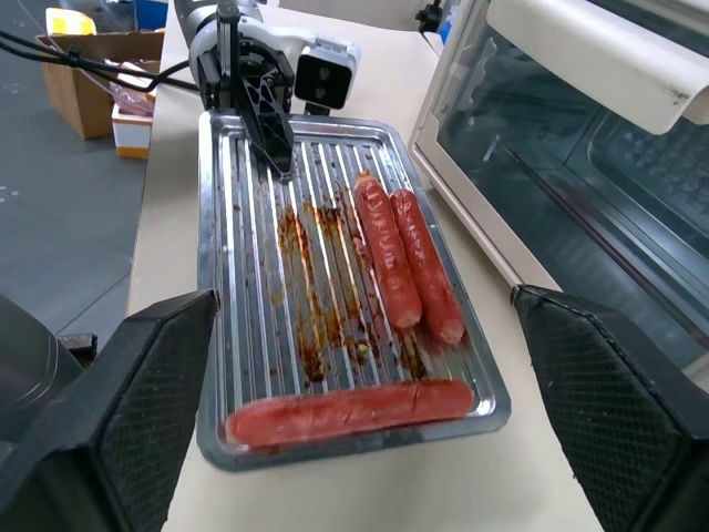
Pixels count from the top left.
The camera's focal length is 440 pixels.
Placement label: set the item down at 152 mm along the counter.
Find the distance between the surface at (360,187) and the camera.
29.8 cm
Please tell me the depth of the sausage tray seen at (254,255) as seen from the camera.
25.6 cm
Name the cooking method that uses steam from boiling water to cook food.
Steaming
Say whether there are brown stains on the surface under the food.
Yes, there are brown stains on it.
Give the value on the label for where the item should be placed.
152 mm
Of the surface at (626,40) and the surface at (252,462), which has the smaller depth?
the surface at (252,462)
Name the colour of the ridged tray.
The ridged tray is silver.
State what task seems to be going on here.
Handling sausages with a robot
